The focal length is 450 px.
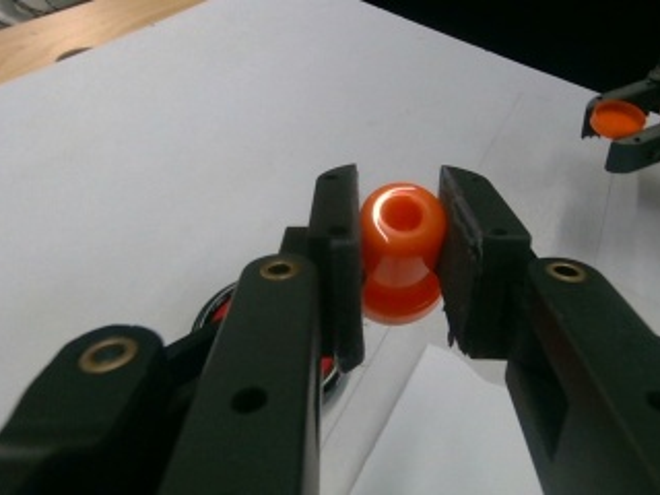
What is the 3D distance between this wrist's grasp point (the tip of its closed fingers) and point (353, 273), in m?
0.032

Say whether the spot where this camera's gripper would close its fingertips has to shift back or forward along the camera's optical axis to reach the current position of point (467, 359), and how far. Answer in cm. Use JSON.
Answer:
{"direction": "forward", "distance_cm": 10.6}

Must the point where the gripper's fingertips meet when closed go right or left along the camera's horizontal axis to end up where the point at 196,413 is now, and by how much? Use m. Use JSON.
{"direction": "left", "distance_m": 0.028}

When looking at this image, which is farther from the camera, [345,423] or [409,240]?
[345,423]

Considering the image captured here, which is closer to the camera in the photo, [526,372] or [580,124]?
[526,372]

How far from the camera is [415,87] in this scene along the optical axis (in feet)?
1.233

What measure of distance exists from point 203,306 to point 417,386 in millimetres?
103

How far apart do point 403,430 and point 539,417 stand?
13.1 centimetres

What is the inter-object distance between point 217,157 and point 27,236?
0.108 meters

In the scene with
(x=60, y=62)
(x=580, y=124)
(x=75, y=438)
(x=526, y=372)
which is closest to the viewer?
(x=75, y=438)

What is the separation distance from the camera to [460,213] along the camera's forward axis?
8.8 centimetres

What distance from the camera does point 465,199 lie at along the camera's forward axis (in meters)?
0.089

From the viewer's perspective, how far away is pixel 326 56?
15.39 inches

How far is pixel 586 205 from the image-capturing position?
0.988ft

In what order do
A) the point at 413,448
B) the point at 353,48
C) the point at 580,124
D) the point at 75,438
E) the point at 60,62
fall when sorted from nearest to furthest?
the point at 75,438
the point at 413,448
the point at 60,62
the point at 580,124
the point at 353,48

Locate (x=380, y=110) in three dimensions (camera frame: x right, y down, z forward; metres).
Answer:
(0.040, -0.107, 0.346)

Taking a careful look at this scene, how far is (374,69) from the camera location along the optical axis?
1.271 feet

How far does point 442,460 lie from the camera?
181 mm

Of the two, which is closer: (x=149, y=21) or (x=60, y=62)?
(x=60, y=62)

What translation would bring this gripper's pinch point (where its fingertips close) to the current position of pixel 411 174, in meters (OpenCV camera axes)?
(0.042, -0.045, 0.192)

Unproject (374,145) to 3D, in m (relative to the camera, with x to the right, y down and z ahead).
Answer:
(0.032, -0.072, 0.316)

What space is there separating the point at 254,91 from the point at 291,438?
32.9 centimetres

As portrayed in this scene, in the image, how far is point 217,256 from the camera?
0.237 metres

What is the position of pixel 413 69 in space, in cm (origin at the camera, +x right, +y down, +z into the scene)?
(7.6, -16.1, 39.7)

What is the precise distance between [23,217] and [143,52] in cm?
17.9

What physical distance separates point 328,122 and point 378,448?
0.226 m

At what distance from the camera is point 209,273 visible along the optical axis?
0.754 ft
